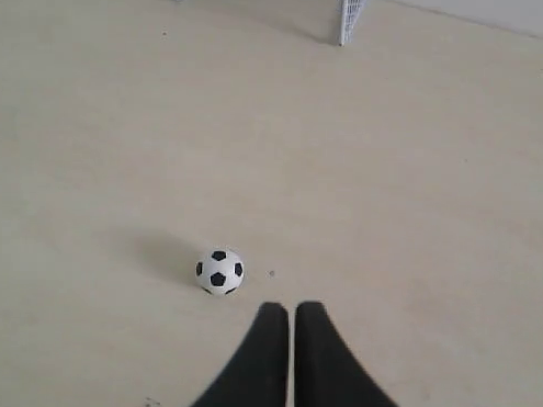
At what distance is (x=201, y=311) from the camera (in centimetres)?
41.3

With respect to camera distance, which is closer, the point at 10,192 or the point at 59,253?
the point at 59,253

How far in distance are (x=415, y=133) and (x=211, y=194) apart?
0.639ft

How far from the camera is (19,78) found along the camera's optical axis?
0.551m

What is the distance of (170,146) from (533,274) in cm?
32.5

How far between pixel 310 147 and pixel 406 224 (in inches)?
4.42

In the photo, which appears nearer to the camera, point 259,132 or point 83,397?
point 83,397

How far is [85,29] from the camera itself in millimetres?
587

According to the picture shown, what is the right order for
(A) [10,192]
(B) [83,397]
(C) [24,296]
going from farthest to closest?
1. (A) [10,192]
2. (C) [24,296]
3. (B) [83,397]

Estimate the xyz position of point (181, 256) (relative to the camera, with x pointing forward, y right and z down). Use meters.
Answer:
(0.438, -0.072, 0.042)

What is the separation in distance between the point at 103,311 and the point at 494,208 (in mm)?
323

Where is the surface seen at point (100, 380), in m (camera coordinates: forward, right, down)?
(0.390, -0.119, 0.124)

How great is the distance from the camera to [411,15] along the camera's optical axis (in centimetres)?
58.0

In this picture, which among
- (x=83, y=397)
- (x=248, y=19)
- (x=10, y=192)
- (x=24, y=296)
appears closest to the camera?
(x=83, y=397)

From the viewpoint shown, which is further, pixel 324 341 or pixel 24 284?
pixel 24 284

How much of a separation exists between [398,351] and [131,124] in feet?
1.026

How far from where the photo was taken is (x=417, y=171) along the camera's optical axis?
47.0 cm

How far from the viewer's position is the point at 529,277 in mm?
413

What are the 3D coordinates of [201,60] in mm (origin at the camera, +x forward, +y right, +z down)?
(555, -71, -146)

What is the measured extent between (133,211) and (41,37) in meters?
0.249

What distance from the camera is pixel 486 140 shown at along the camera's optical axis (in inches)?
19.08

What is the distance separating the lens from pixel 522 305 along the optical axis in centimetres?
40.1

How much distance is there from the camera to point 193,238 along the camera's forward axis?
446 millimetres
